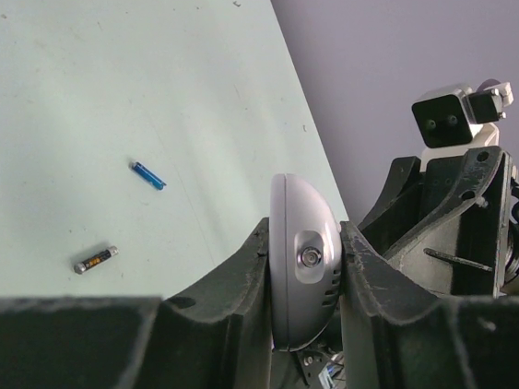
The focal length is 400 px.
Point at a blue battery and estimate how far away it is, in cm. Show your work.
Pixel: (140, 169)
Endpoints: (133, 163), (163, 187)
Apparent span = sqrt((163 - 133)**2 + (187 - 163)**2) = 38 px
True span ~ 4.3 cm
Distance = focal length * true span / apparent span = 400 * 4.3 / 38 = 45.3 cm
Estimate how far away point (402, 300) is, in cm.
7.5
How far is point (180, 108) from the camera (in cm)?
54.7
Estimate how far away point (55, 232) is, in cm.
36.0
